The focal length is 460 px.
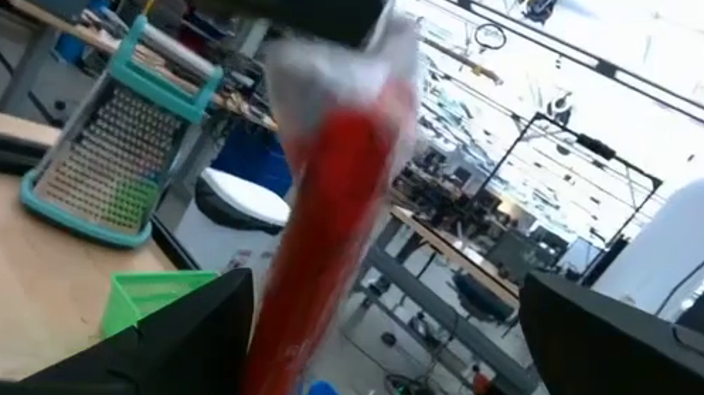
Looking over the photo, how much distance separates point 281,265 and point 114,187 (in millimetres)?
536

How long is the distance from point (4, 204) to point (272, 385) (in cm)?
56.5

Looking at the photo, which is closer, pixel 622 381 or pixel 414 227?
pixel 622 381

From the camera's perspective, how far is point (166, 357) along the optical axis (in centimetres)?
6.5

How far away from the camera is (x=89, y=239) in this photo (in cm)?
54.4

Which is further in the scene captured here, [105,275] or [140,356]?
[105,275]

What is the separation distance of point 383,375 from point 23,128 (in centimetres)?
233.2

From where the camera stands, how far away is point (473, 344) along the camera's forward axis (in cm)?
251.7

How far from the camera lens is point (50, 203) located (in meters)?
0.516

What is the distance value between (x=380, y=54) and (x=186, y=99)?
1.529 feet

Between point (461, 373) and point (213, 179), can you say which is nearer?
point (213, 179)

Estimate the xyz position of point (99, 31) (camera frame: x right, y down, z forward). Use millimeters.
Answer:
(-1191, -782, 2123)

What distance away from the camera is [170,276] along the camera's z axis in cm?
49.0

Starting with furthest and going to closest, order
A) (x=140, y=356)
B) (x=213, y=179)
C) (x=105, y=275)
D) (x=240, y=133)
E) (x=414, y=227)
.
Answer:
1. (x=240, y=133)
2. (x=414, y=227)
3. (x=213, y=179)
4. (x=105, y=275)
5. (x=140, y=356)

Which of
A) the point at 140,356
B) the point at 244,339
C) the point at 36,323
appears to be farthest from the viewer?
the point at 36,323

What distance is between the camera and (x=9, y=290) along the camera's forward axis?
404 mm

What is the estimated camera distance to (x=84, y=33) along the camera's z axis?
1.977 meters

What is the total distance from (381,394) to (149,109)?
7.336 feet

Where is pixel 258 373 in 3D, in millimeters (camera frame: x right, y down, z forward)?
(-18, 33, 85)

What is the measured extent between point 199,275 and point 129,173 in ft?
0.493

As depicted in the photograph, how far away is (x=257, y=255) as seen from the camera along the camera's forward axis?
199.7cm

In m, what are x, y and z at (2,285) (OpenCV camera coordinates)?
(-0.321, 0.080, 0.404)

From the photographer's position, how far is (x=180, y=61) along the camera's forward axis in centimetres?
53.9
